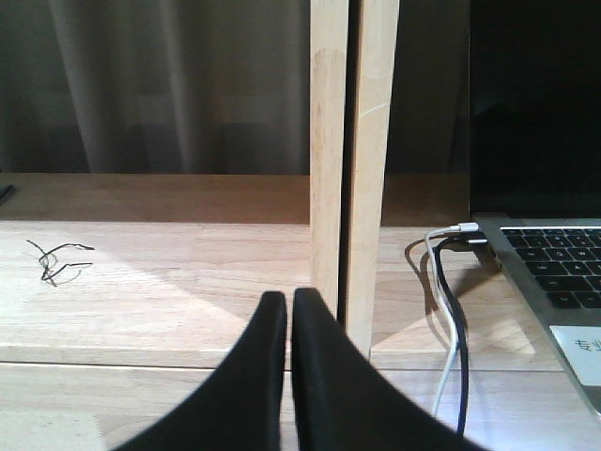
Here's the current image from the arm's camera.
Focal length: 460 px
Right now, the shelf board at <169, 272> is 307 millimeters from the gripper tips.
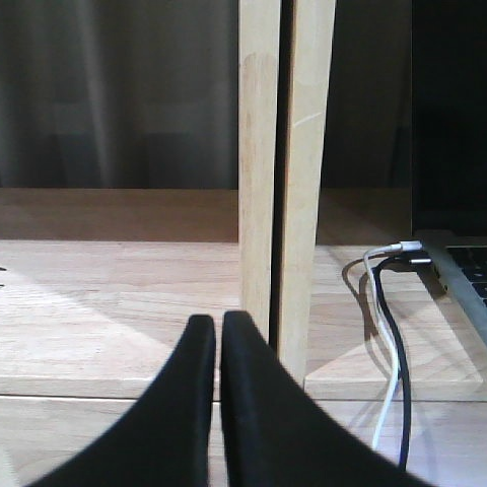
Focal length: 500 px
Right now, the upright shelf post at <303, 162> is 153 millimeters from the gripper tips.
